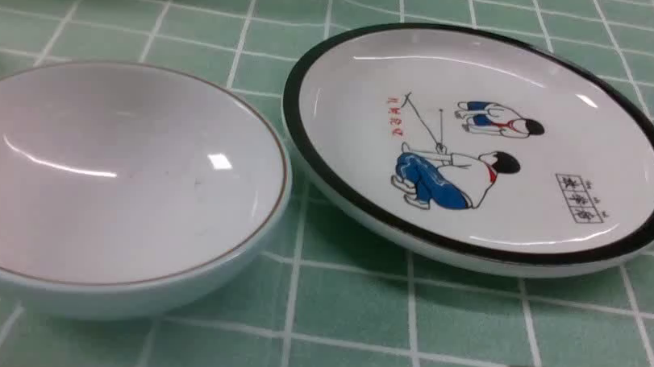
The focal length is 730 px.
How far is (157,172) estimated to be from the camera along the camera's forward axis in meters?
0.314

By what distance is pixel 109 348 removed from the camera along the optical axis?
25.3cm

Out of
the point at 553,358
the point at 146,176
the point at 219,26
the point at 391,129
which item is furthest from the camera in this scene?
the point at 219,26

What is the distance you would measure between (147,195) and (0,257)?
6.4cm

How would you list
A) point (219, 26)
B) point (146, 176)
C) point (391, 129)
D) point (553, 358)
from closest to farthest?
1. point (553, 358)
2. point (146, 176)
3. point (391, 129)
4. point (219, 26)

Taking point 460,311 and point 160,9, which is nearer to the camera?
point 460,311

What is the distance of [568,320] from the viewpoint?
0.296 metres

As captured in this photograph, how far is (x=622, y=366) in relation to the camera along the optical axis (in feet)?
0.924

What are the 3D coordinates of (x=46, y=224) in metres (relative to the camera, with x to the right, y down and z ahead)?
(-0.111, 0.017, 0.291)

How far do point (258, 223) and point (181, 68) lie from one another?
0.157 m

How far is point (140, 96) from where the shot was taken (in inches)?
12.52

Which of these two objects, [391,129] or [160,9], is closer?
[391,129]

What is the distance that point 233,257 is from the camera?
0.774 feet

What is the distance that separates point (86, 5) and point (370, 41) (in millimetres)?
166

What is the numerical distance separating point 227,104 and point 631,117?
0.214m

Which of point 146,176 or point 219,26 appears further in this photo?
point 219,26

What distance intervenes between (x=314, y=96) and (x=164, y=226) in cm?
10.9

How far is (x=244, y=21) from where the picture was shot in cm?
44.7

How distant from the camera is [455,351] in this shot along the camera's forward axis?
0.275 metres

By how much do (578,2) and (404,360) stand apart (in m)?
0.372

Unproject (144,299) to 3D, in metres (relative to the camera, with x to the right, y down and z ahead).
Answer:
(-0.057, 0.036, 0.228)

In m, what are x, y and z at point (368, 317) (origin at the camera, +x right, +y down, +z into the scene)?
(0.016, 0.052, 0.281)

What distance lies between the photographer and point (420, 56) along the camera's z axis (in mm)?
420
